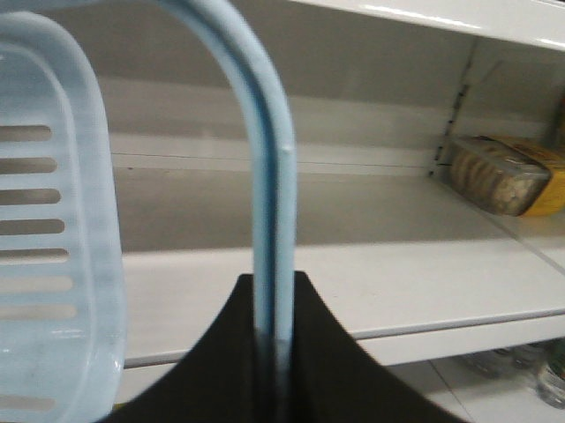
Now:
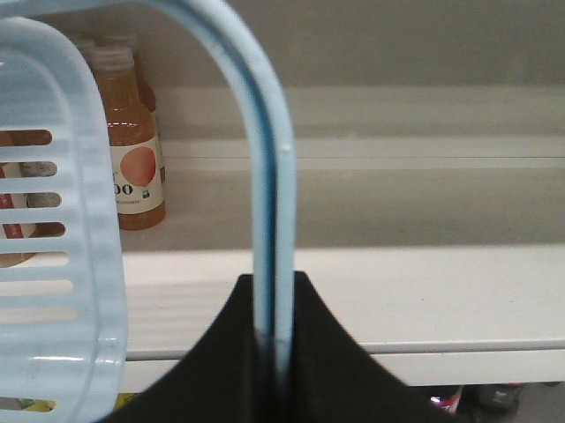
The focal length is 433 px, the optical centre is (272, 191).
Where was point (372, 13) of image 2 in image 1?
hidden
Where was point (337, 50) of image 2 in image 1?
[194, 50]
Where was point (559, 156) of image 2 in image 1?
[388, 165]
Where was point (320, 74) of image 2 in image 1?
[177, 72]
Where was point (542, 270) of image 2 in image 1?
[368, 268]
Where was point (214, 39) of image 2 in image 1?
moved
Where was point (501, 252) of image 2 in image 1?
[337, 252]
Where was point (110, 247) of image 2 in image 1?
moved
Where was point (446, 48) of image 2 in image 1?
[297, 60]
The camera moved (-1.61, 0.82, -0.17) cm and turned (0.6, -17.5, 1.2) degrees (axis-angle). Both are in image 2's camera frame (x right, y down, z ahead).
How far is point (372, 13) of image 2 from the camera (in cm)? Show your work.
In image 1: hidden, so can't triangulate
Depth ≈ 56.0 cm
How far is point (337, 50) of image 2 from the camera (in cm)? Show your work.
In image 1: (194, 50)
Lens distortion: small
Without the rotation = (194, 50) rotated by (-0.6, 17.5, -1.2) degrees = (325, 57)
Disparity in x = 325 - 337 = -12 px
Pixels from centre = 325 - 272 = 53 px
Depth = (focal length × move right - pixels from centre × move ahead) / disparity = (433 × (-1.61) - 53 × (-0.17)) / (-12) = (-697.13 - (-9.01)) / (-12) = -688.12 / (-12) = 57.3 cm
